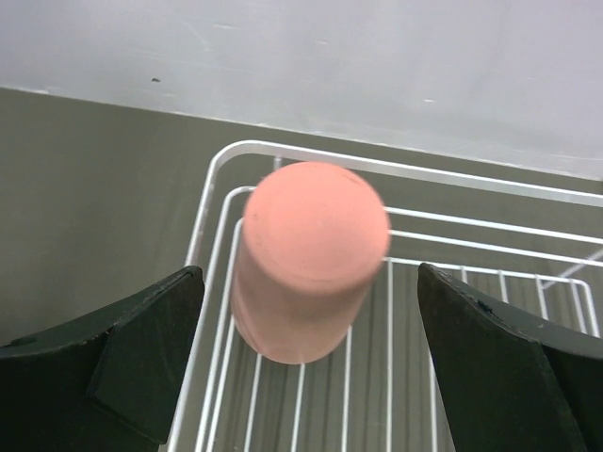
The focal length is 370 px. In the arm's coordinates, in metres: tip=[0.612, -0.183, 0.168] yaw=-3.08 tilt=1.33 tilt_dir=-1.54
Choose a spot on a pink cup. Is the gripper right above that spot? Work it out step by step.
Pink cup: at (315, 235)
Going straight down, the gripper lands at: (308, 273)
Offset right in the picture ≈ 0.002 m
Offset up in the picture ≈ 0.014 m
Picture right, in the arm's axes = (cos(yaw), sin(yaw)) = (cos(-3.08), sin(-3.08)) = (-0.998, -0.062)
Picture up, in the arm's axes = (-sin(yaw), cos(yaw)) = (0.062, -0.998)
Move = offset right · picture right + offset up · picture up = 0.002 · (-0.998, -0.062) + 0.014 · (0.062, -0.998) = (-0.001, -0.014) m
New position = tip + move = (0.612, -0.183) + (-0.001, -0.014) = (0.611, -0.197) m
Length of the move = √((-0.001)² + (-0.014)²) = 0.014 m
Lined up (within 0.02 m)? 0.014 < 0.02, so yes
